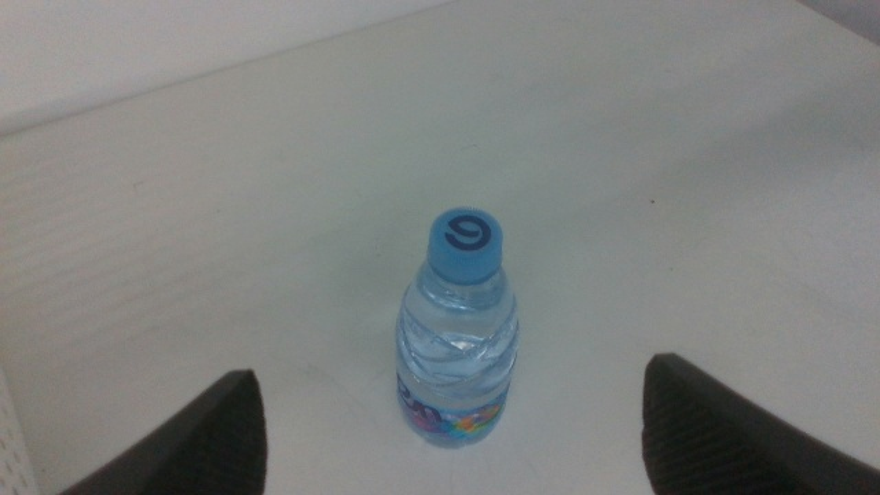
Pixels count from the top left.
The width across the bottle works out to 64 millimeters.
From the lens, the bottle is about 298 millimeters away.
